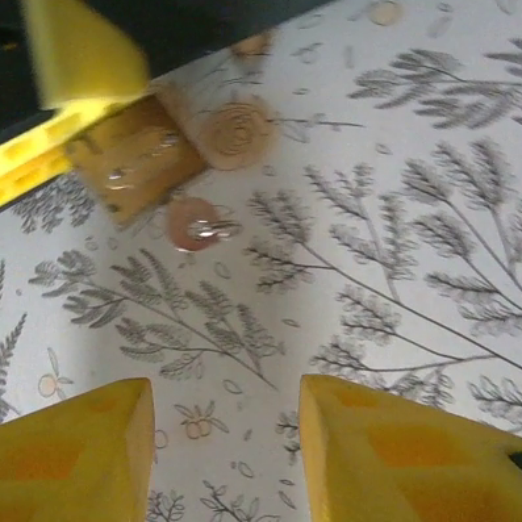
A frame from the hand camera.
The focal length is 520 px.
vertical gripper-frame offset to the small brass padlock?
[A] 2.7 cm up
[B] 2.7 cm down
A
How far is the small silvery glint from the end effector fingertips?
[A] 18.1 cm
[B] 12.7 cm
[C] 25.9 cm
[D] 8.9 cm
D
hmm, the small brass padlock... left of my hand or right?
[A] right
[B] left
B
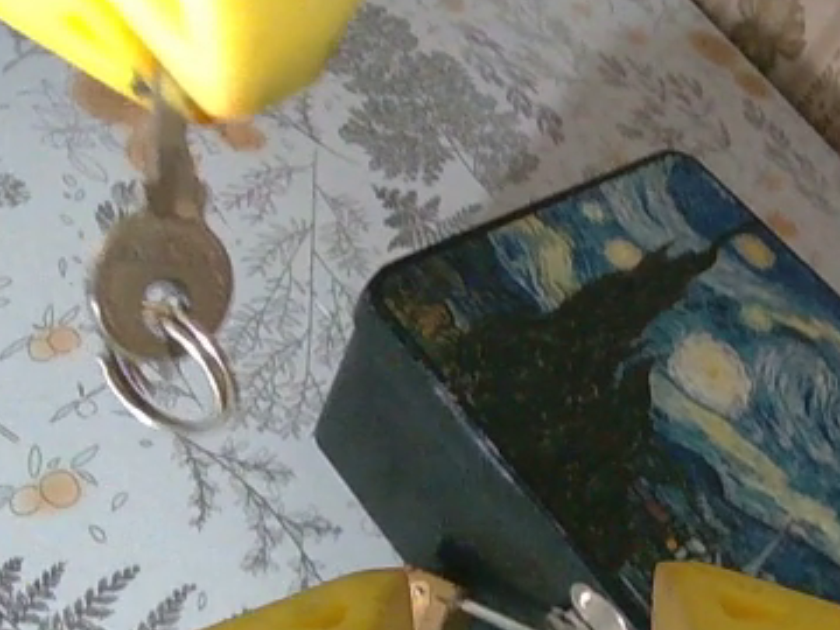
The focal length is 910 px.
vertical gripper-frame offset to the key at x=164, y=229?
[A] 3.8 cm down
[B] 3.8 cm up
B
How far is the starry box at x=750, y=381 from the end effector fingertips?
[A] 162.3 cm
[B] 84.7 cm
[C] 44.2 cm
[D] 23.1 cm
D
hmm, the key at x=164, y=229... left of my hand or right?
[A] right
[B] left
B
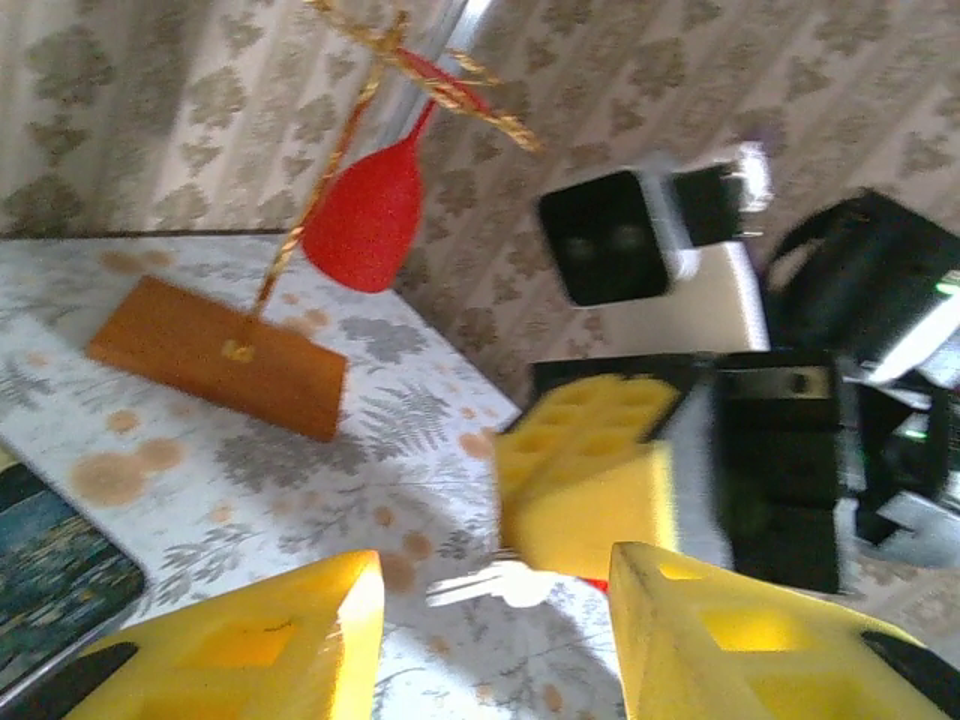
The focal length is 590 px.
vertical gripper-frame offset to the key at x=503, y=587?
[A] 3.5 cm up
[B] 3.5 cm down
B
